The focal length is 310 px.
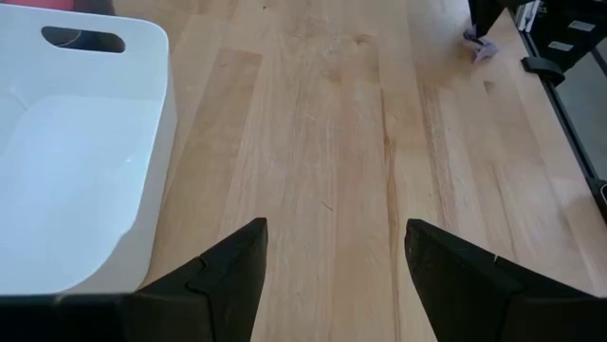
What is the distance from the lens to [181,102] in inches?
11.74

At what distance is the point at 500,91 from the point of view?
38.9 cm

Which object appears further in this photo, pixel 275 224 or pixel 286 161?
pixel 286 161

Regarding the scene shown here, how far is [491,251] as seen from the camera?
0.269m

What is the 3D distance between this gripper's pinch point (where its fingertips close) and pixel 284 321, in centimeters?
13.7

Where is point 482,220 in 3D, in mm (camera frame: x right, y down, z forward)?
(164, 43, 284)

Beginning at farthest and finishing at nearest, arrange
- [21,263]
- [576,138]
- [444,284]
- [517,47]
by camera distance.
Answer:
1. [517,47]
2. [576,138]
3. [21,263]
4. [444,284]

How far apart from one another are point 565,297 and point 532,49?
1.764 ft

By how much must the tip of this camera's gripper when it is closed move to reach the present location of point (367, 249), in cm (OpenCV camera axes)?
(4.0, 4.2, 14.2)

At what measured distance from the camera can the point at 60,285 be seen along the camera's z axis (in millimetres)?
199

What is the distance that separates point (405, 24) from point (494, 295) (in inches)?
17.87

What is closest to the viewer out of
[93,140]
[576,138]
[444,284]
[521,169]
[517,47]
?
[444,284]

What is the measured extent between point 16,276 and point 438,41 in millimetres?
505

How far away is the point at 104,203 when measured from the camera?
23.4 cm

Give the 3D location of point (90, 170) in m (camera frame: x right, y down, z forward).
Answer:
(-0.173, -0.003, 0.244)

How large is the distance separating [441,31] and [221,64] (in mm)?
318

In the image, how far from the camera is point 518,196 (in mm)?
306

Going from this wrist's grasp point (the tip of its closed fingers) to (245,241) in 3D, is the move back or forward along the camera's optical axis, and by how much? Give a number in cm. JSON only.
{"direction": "back", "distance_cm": 2.5}

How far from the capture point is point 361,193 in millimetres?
279

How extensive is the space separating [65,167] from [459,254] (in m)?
0.284

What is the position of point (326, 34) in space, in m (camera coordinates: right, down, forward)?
(0.027, -0.179, 0.392)

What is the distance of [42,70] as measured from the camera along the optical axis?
249 mm

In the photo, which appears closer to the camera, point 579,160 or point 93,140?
point 93,140

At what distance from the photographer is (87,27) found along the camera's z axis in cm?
22.5

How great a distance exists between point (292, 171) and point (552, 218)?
0.851 ft

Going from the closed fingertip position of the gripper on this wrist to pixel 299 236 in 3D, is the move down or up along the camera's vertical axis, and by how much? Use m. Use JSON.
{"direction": "down", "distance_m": 0.030}

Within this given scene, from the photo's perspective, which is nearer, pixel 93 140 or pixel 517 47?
pixel 93 140
